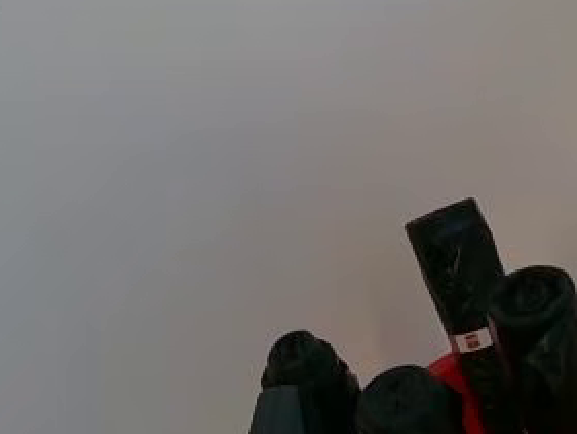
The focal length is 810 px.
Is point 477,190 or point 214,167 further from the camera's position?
point 477,190

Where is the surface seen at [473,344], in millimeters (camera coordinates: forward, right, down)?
(443, 102, 70)

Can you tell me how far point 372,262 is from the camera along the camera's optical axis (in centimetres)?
56.0

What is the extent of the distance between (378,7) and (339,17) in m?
0.03

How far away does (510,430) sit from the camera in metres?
0.44

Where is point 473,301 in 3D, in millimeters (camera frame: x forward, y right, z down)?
(439, 101, 46)

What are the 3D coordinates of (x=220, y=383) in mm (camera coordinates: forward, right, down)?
(546, -41, 105)

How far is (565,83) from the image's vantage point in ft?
1.89

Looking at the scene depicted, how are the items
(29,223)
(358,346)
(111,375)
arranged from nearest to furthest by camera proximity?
(29,223)
(111,375)
(358,346)

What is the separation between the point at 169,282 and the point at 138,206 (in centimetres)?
5.2

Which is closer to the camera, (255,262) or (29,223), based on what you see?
(29,223)

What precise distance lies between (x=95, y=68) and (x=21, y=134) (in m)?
0.05

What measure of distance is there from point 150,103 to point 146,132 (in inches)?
0.67

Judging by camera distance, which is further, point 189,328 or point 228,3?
point 189,328

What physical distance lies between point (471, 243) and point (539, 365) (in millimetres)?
122

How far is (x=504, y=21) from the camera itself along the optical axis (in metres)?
0.55

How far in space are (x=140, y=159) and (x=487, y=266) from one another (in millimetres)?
210

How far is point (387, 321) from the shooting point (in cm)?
57.6

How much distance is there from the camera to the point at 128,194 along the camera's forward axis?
0.50 metres

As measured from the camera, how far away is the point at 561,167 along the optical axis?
1.943ft

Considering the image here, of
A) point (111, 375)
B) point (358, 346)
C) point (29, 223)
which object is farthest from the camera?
point (358, 346)

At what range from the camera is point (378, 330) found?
0.58 meters

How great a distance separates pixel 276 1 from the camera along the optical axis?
495 millimetres
